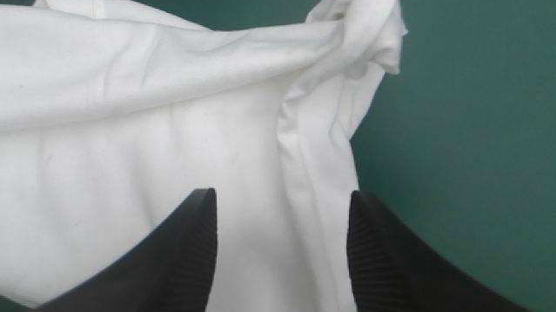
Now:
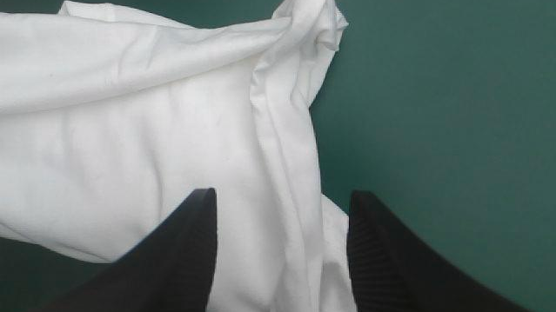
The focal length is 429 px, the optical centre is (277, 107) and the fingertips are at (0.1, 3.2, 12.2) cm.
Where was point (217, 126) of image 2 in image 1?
[232, 165]
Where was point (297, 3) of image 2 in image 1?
[352, 11]
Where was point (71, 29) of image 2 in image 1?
[48, 27]
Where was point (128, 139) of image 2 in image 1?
[116, 176]
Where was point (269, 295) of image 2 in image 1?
out of view
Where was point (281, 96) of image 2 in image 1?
[317, 132]
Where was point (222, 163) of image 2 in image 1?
[235, 213]
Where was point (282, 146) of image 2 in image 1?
[316, 199]
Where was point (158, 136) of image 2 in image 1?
[155, 173]
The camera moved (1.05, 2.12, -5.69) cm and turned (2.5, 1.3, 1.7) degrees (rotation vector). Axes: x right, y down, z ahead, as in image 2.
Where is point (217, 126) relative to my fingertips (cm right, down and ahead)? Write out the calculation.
Same point in image 1: (232, 165)
Lens distortion: small
Corrected for the turn = (232, 165) rotated by (-2.5, -1.3, -1.7) degrees = (224, 186)
Disparity in y = 186 - 126 = 60 px
Pixels from centre = 186 - 107 = 79 px
Depth = (focal length × move down - pixels from centre × move ahead) / disparity = (429 × 2.12 - 79 × (-5.69)) / 60 = (909.48 - (-449.51)) / 60 = 1358.99 / 60 = 22.6 cm
Right of the camera = (x - centre x) × depth / focal length = (217 - 277) × 22.6 / 429 = -3.2 cm
Down from the camera = (y - centre y) × depth / focal length = (126 - 107) × 22.6 / 429 = 1.0 cm
From the fingertips = (right, down, depth) - fingertips = (-3.2, 1.0, 22.6) - (0.1, 3.2, 12.2) = (-3.3, -2.2, 10.4) cm
Is that point where the fingertips would close? no
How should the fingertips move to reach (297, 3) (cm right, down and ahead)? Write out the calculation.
Same point in image 1: (352, 11)
Lens distortion: small
Corrected for the turn = (352, 11) rotated by (-2.5, -1.3, -1.7) degrees = (339, 29)
Disparity in x = 339 - 297 = 42 px
Pixels from centre = 339 - 277 = 62 px
Depth = (focal length × move right - pixels from centre × move ahead) / disparity = (429 × 1.05 - 62 × (-5.69)) / 42 = (450.45 - (-352.78)) / 42 = 803.23 / 42 = 19.1 cm
Right of the camera = (x - centre x) × depth / focal length = (297 - 277) × 19.1 / 429 = 0.9 cm
Down from the camera = (y - centre y) × depth / focal length = (3 - 107) × 19.1 / 429 = -4.6 cm
From the fingertips = (right, down, depth) - fingertips = (0.9, -4.6, 19.1) - (0.1, 3.2, 12.2) = (0.8, -7.8, 6.9) cm
Is that point where the fingertips would close? no
